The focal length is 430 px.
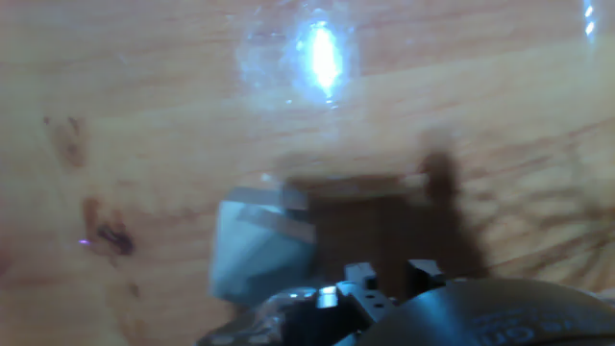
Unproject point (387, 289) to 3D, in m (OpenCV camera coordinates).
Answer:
(0.063, 0.097, 0.371)

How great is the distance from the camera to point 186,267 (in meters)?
0.37

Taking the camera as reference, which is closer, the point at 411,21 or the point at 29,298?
the point at 411,21

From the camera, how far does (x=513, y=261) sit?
370 millimetres

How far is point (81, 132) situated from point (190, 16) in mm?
130

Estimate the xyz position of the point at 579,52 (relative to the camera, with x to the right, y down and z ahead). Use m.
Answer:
(0.215, -0.100, 0.353)

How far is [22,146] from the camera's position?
35.8 centimetres

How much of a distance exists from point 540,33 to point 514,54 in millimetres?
26

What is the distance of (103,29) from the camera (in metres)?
0.35

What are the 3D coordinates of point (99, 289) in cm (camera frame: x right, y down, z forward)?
(-18.2, 9.7, 37.1)

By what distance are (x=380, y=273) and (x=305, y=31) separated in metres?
0.21

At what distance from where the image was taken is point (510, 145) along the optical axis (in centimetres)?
36.0

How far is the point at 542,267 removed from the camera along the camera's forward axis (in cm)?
37.1

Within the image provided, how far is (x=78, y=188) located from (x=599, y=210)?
1.427 feet

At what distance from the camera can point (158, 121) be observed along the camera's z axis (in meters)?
0.36

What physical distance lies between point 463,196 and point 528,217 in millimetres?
57

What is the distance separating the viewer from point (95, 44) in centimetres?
34.9

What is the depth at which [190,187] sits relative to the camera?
0.36 metres

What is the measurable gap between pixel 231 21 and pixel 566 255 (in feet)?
1.11
